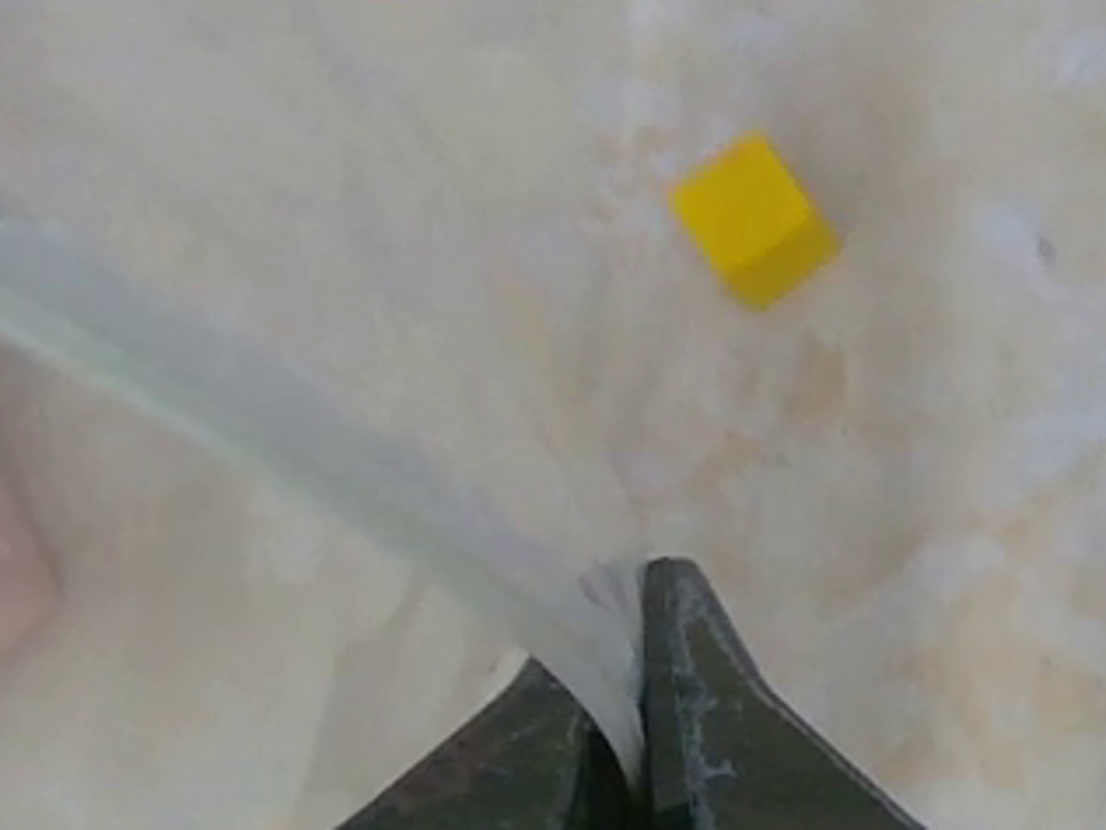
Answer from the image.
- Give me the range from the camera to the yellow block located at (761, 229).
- 12.7in
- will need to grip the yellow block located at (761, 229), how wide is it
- 1.0in
